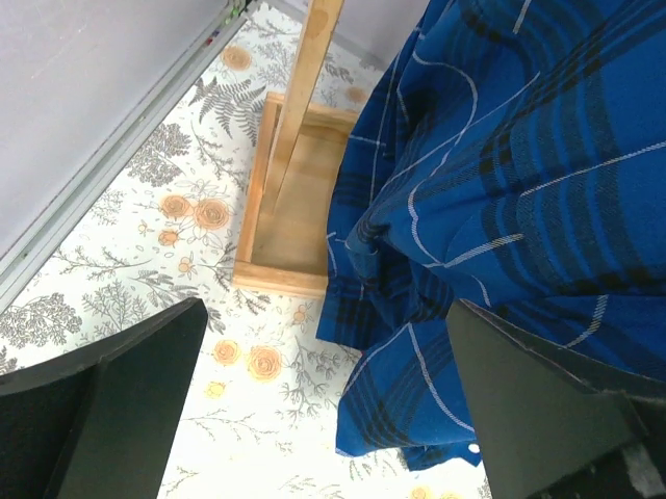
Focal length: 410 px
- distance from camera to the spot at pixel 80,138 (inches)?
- Roughly 17.3 inches.
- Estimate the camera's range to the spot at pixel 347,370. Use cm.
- Roughly 45.6 centimeters.
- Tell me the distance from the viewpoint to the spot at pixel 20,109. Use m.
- Roughly 0.346 meters.
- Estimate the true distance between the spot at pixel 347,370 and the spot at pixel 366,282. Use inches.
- Roughly 5.3 inches.
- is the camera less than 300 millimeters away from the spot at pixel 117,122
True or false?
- False.
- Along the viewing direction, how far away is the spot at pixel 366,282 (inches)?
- Roughly 14.8 inches.
